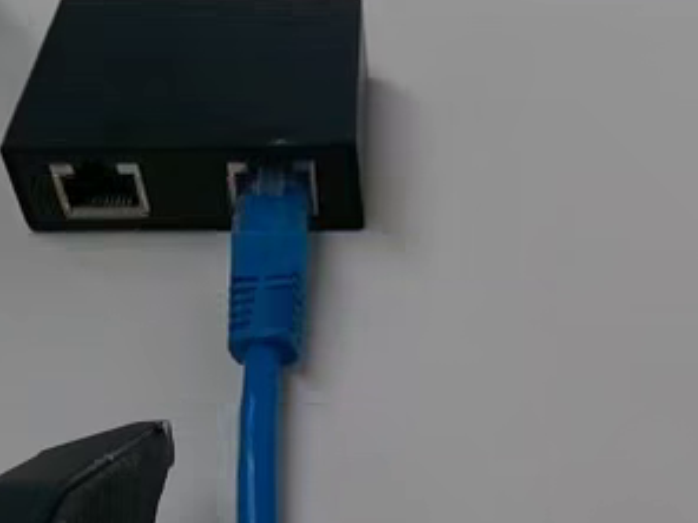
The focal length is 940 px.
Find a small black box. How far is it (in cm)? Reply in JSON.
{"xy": [156, 100], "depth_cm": 14.9}
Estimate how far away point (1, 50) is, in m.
0.186
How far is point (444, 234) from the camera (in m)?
0.156
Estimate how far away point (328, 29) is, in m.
0.161
